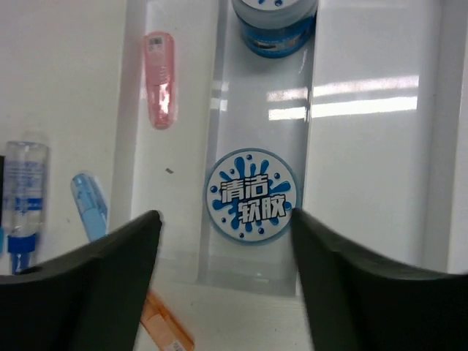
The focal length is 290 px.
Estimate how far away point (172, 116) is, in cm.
27.5
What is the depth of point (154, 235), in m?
0.132
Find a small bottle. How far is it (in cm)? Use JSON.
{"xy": [26, 159], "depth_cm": 27.3}
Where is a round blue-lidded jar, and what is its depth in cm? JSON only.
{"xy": [276, 27], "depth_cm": 20.1}
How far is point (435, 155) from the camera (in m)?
0.235
